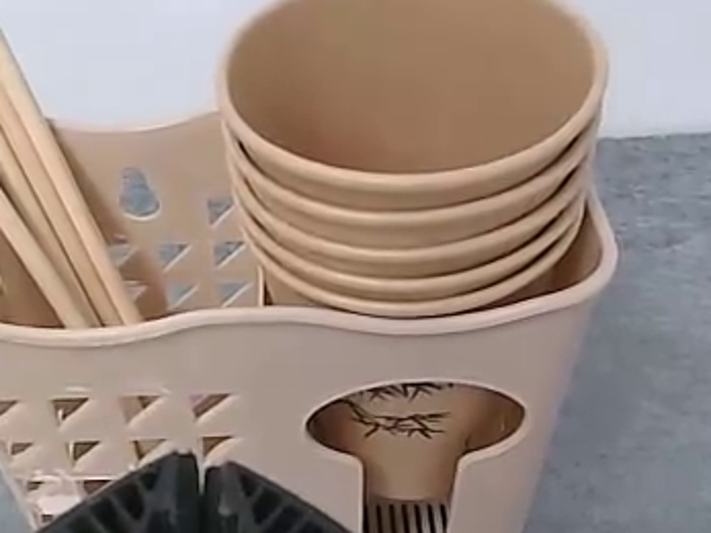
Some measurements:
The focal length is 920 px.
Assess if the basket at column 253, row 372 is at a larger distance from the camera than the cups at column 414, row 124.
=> no
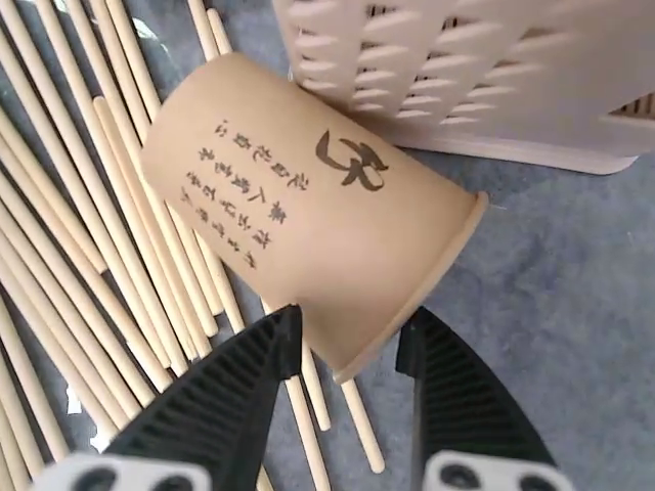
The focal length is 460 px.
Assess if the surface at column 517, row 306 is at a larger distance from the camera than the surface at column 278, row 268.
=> yes
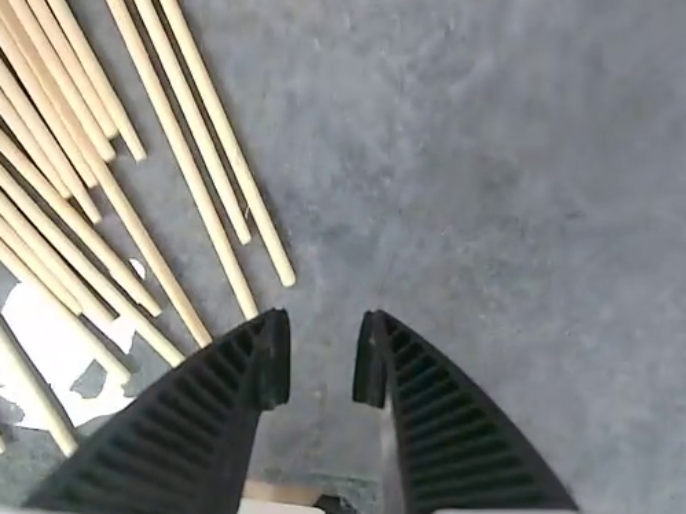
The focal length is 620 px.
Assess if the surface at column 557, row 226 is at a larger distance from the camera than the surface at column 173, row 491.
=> yes
